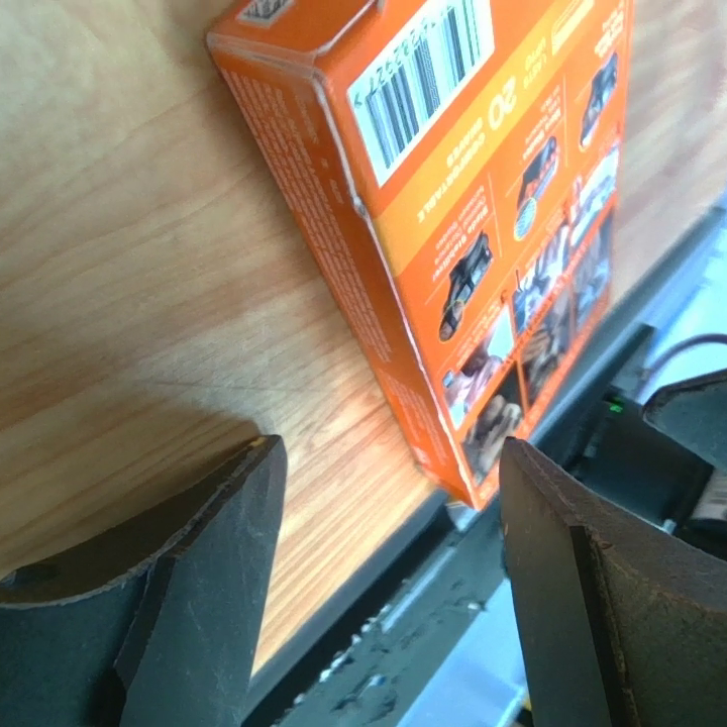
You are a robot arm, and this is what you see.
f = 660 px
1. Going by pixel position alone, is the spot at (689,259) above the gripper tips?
yes
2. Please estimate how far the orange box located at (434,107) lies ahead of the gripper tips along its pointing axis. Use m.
0.021 m
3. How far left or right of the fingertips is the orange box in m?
right by 0.008 m
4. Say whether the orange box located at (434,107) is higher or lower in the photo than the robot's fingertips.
higher
